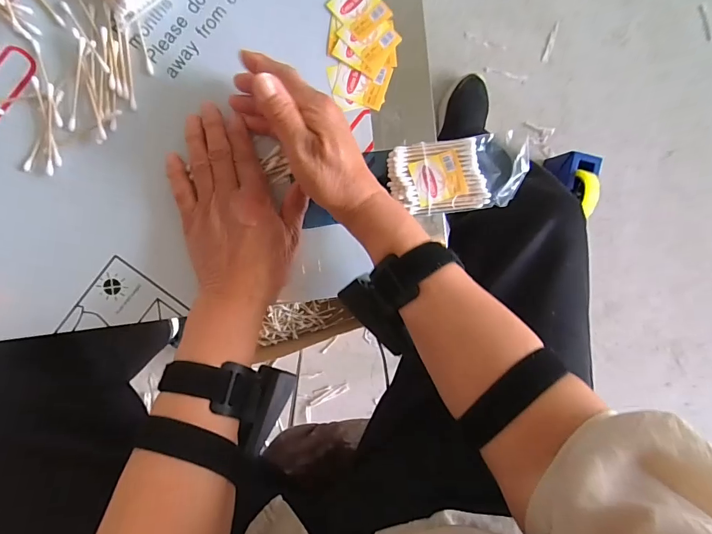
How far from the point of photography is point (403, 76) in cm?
35.6

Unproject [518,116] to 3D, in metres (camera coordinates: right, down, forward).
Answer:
(0.337, -0.313, 0.835)

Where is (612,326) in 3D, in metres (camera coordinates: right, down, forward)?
(0.575, 0.134, 0.901)

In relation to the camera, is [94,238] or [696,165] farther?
[696,165]

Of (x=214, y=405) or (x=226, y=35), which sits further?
(x=226, y=35)

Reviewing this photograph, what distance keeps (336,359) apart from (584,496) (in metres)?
0.662

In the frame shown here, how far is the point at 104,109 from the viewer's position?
0.330 m

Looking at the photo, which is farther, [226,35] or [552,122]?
[552,122]

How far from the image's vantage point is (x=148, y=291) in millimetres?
346

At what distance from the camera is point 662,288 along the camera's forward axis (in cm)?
86.1

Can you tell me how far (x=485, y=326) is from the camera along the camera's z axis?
0.808 feet

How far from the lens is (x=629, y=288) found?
2.891 ft

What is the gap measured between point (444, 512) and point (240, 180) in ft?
0.965

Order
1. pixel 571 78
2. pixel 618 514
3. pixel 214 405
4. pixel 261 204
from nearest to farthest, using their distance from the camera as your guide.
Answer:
pixel 618 514 < pixel 214 405 < pixel 261 204 < pixel 571 78

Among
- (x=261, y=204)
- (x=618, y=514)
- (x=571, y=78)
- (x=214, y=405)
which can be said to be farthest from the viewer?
(x=571, y=78)

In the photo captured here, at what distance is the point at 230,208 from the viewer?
0.315m

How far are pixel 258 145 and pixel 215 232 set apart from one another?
3.43 inches

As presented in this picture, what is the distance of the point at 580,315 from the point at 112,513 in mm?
384

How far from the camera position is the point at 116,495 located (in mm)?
245

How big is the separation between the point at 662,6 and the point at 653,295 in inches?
24.37

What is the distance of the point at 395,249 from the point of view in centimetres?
27.7

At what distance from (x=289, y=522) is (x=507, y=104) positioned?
831 mm

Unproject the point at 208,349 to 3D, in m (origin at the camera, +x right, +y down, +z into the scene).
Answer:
(-0.103, 0.057, 0.282)
